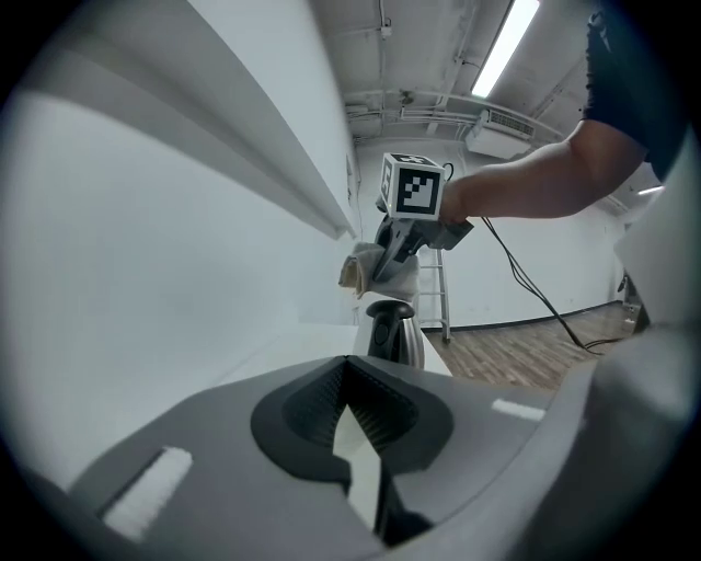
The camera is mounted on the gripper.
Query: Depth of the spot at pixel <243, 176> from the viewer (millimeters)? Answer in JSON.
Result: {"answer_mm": 406}
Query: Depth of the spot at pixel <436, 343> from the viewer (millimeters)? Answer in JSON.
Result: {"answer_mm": 1959}
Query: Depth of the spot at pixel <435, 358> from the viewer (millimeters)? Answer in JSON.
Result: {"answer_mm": 441}
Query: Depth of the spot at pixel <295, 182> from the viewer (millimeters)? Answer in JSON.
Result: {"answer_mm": 692}
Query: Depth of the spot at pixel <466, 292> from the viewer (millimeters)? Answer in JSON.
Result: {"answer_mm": 2118}
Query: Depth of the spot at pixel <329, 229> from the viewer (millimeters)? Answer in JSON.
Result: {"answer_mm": 1356}
